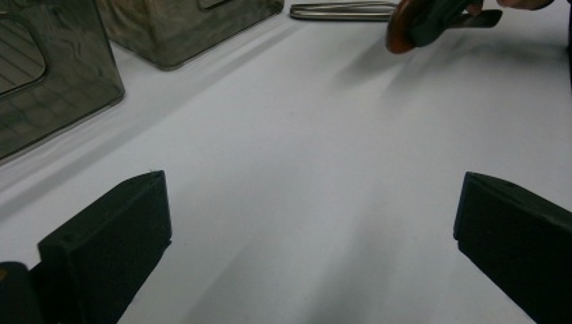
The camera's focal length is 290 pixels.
In camera coordinates, the wooden spoon at column 402, row 31 has a depth of twenty-one centimetres.
From the camera's viewpoint, the closer of pixel column 495, row 254 and pixel column 149, row 307 is pixel column 495, row 254.
The z-distance from the camera to pixel column 413, row 231 is fifteen centimetres.
From where the picture was taken, pixel column 395, row 170 is about seventeen centimetres away.
From where the picture was taken, pixel column 139, row 101 is about eighteen centimetres away.
The estimated depth of pixel column 513, row 119 from the camera is twenty-two centimetres.
As the crow flies, pixel column 395, row 170 to pixel column 145, row 60 is nineteen centimetres.
